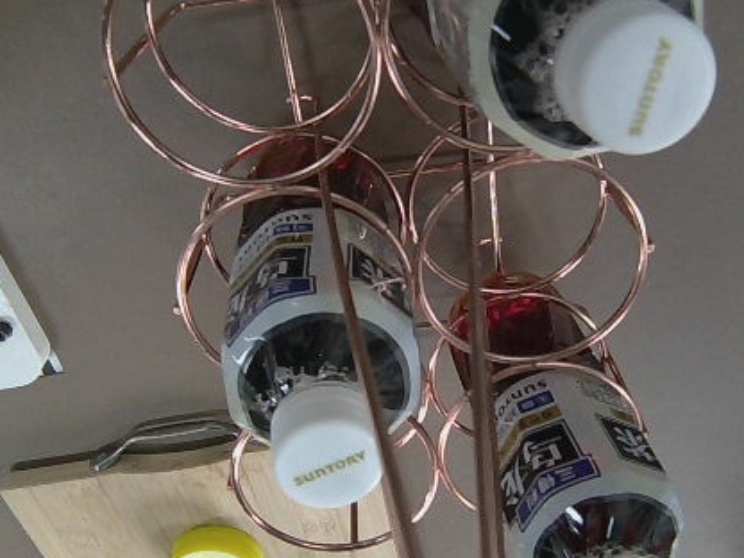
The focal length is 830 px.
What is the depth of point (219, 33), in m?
0.373
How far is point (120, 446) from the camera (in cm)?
50.6
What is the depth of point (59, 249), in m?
0.434
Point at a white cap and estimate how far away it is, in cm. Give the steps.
Position in the image: (635, 68)
Edge pixels: (578, 16), (691, 129)
Span in pixels = √((691 - 578)² + (129 - 16)²) = 160 px
True span ≈ 3.5 cm
Depth = focal length · true span / span in pixels = 830 · 3.5 / 160 = 18.2 cm
